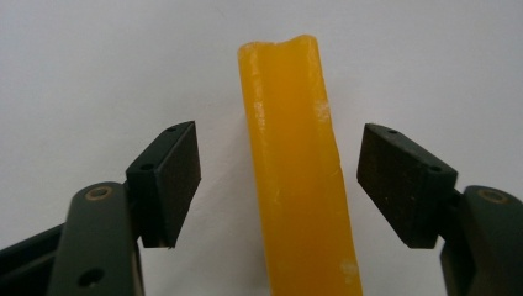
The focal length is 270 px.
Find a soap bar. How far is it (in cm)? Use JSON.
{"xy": [300, 188], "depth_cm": 8.5}
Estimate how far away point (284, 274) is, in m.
0.08
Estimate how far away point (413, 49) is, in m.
0.17
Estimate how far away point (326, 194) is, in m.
0.09
